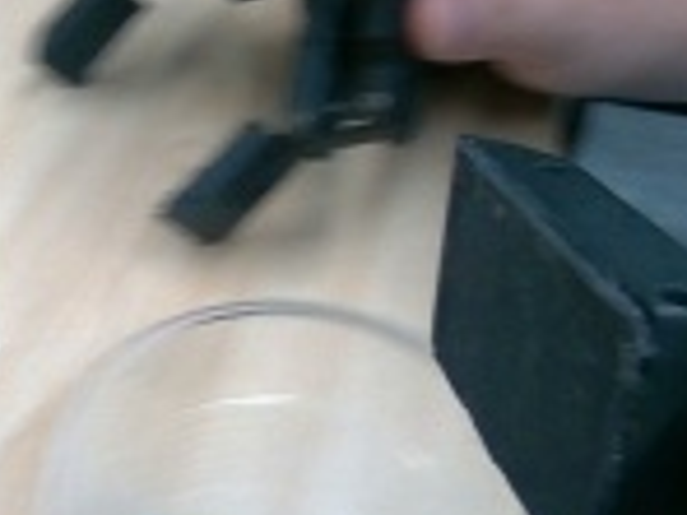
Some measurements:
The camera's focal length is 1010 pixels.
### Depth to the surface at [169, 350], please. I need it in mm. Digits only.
269

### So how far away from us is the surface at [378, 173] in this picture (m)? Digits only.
0.338

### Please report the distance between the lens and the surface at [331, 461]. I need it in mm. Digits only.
254

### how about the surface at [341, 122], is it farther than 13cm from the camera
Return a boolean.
true

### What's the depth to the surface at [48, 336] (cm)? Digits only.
26.2

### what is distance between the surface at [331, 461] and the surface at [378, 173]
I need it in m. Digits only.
0.115

